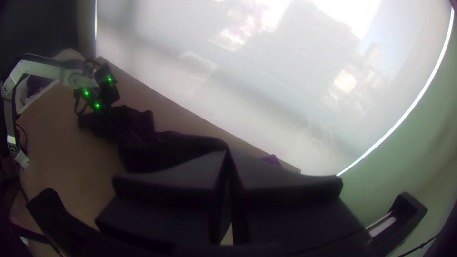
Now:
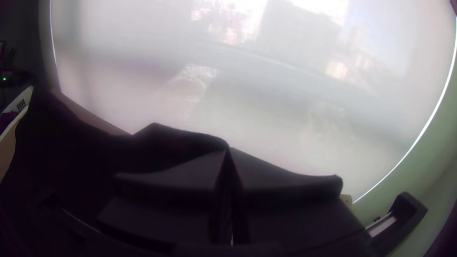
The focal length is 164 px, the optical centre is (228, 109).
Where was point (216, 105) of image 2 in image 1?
[231, 95]
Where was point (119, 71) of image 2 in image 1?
[169, 60]
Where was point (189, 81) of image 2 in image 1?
[218, 79]
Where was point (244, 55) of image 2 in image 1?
[252, 73]
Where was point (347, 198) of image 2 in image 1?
[298, 170]
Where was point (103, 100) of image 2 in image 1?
[147, 74]
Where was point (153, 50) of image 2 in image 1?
[199, 55]
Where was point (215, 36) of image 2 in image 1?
[239, 59]
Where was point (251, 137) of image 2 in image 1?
[247, 118]
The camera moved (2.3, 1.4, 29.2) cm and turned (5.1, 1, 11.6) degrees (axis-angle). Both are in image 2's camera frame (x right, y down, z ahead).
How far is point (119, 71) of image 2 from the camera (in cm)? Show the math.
Match in image 1: (169, 60)
Lens distortion: too large to triangulate
Depth by eye: about 41.8 cm
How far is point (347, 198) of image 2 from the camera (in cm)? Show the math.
Match in image 1: (298, 170)
Lens distortion: too large to triangulate
Depth by eye: about 29.3 cm
